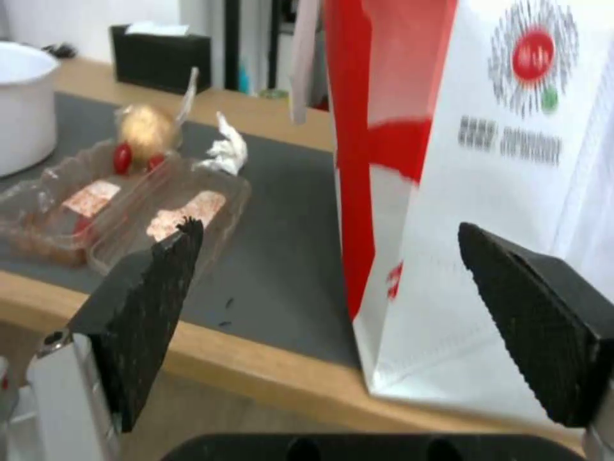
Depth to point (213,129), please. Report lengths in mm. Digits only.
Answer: 622
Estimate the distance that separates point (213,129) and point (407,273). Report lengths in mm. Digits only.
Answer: 511
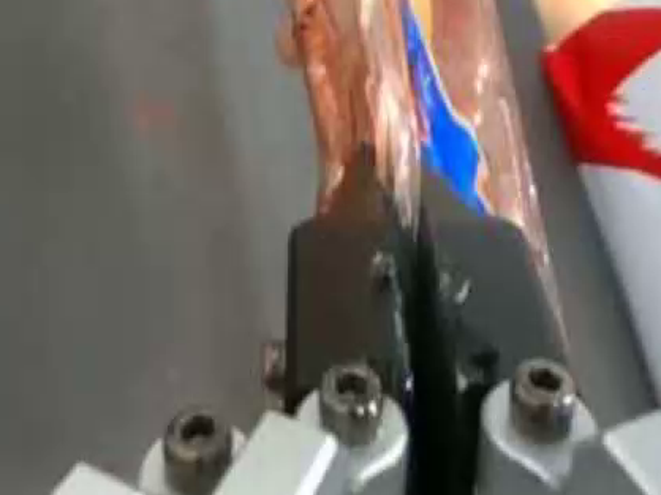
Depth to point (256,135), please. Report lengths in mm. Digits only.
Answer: 248
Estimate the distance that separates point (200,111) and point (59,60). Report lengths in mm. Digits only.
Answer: 46
